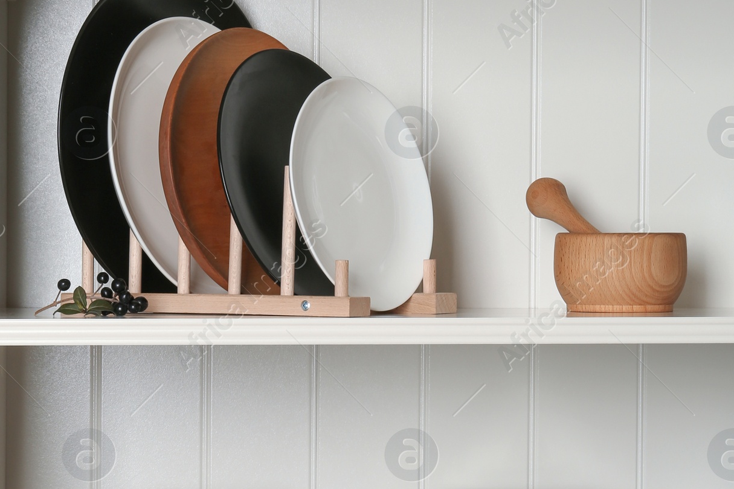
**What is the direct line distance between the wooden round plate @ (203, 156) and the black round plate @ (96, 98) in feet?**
0.3 feet.

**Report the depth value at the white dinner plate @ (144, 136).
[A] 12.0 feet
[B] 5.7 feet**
[B] 5.7 feet

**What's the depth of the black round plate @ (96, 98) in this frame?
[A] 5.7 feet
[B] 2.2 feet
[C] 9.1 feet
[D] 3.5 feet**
[A] 5.7 feet

